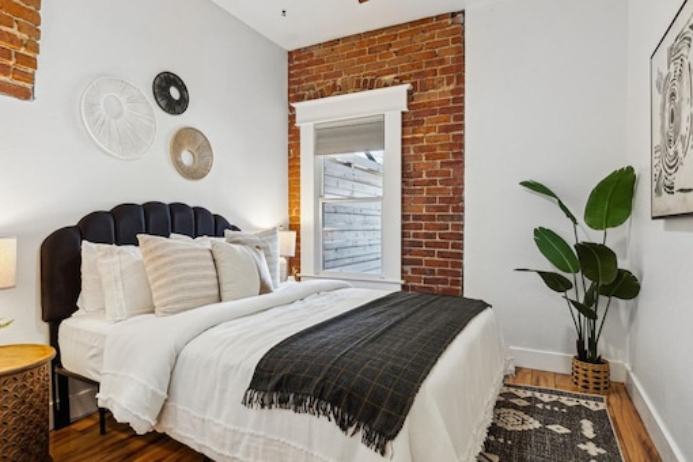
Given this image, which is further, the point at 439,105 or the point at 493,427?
the point at 439,105

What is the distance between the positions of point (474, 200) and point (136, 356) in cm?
279

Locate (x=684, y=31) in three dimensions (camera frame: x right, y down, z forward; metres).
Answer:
(1.40, -0.83, 1.79)

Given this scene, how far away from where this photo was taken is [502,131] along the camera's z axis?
346cm

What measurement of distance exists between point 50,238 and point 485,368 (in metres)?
2.41

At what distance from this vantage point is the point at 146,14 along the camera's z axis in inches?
112

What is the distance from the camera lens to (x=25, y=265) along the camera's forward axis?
2.15 meters

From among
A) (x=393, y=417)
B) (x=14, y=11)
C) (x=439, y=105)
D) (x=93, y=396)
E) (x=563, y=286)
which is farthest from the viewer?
(x=439, y=105)

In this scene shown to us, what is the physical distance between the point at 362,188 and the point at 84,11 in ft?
8.58

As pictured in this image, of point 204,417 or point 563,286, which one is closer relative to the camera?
point 204,417

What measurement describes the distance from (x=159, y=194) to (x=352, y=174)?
1937 mm

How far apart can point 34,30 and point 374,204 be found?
9.31ft

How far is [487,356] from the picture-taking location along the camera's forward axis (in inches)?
85.5

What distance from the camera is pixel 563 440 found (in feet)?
7.18

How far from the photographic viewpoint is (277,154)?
167 inches

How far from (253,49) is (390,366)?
11.3 feet

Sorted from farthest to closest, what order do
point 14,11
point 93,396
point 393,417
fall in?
point 93,396 → point 14,11 → point 393,417

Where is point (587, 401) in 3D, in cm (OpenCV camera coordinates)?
(153, 109, 270)

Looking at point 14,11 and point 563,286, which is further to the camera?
point 563,286

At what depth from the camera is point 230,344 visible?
1.72m

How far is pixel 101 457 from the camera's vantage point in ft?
6.49

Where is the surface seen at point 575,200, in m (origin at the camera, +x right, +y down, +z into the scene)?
(1.74, -0.23, 3.23)

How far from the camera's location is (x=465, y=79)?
3.60 m
